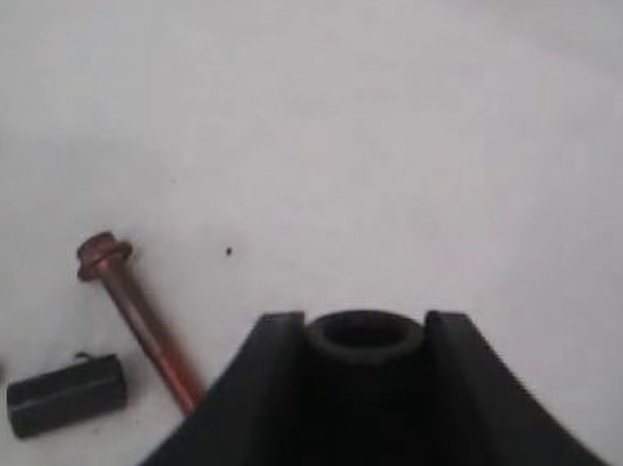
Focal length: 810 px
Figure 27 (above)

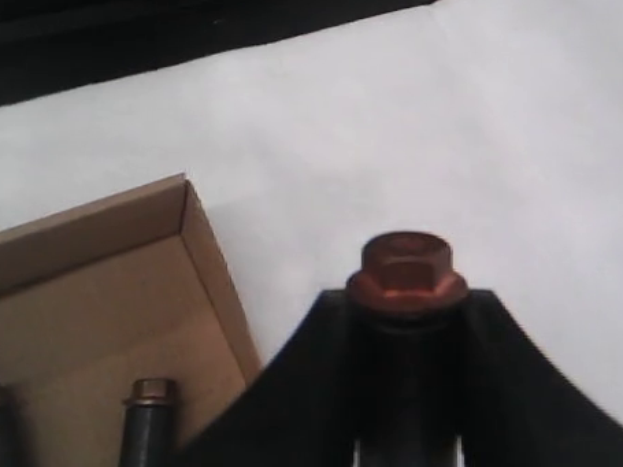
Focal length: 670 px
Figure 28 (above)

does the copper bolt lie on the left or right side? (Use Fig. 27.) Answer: Left.
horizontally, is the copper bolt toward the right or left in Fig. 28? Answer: Right.
